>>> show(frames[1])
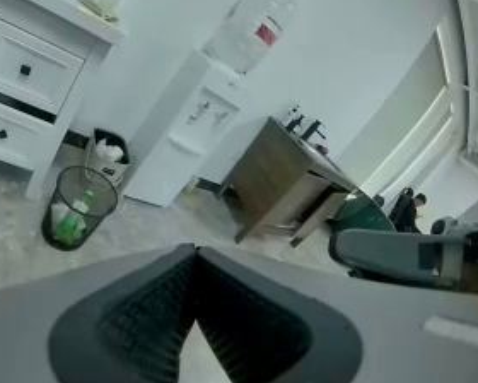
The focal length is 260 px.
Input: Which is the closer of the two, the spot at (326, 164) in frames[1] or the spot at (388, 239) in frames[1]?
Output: The spot at (388, 239) in frames[1].
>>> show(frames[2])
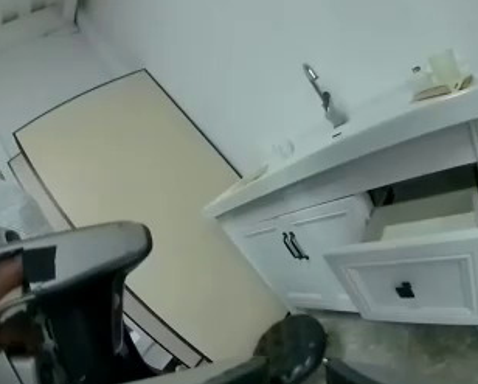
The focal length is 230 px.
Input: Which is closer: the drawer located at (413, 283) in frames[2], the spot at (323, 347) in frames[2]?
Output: The drawer located at (413, 283) in frames[2].
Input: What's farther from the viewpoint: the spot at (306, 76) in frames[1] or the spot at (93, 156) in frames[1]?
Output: The spot at (306, 76) in frames[1].
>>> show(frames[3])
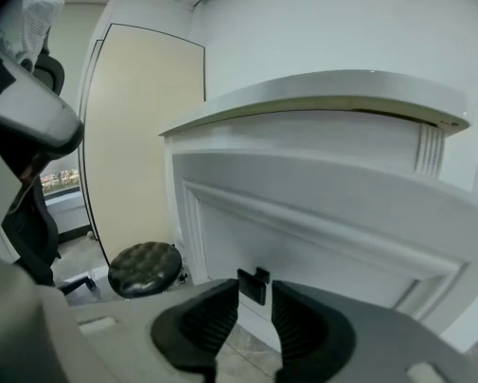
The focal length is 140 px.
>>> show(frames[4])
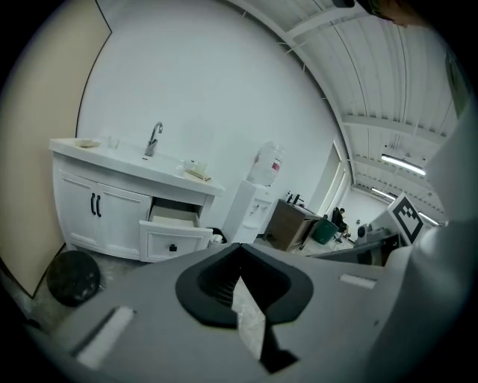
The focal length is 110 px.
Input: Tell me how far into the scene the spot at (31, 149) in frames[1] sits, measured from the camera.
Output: 72.3 cm.
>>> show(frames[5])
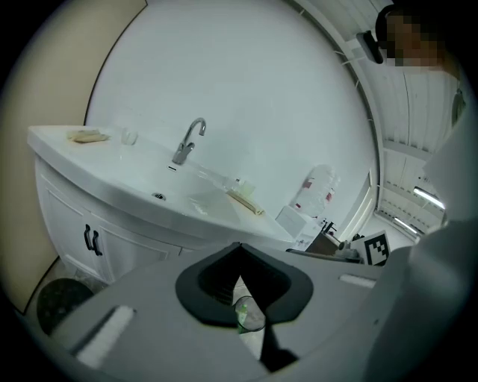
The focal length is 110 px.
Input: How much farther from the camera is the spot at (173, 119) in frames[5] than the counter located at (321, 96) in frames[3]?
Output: 31.4 cm.
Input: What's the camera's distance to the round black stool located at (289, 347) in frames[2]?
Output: 74.6 cm.
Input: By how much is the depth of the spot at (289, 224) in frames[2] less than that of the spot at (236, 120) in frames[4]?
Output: 23.4 cm.
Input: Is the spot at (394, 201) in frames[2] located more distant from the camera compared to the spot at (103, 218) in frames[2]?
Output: No.
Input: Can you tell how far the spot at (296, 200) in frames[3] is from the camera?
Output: 8.4 cm.
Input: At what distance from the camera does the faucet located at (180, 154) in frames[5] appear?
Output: 51.2 cm.
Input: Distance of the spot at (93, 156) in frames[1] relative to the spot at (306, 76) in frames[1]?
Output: 147.1 cm.
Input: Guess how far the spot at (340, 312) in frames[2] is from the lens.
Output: 98.5 cm.
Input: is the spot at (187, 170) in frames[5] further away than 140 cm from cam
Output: No.
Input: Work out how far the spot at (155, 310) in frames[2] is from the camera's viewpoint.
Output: 101.6 cm.
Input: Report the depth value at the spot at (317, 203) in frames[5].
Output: 82.0 cm.
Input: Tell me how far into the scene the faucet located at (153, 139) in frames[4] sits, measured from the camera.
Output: 71.0 cm.
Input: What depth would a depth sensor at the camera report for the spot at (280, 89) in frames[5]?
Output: 60.1 cm.
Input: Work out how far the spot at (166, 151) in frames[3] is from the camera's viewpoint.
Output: 73.4 cm.
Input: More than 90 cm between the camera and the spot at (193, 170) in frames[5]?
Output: No.
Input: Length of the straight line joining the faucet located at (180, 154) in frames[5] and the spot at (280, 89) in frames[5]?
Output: 79.6 cm.
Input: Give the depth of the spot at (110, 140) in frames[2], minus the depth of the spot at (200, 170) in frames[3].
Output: 118.0 cm.
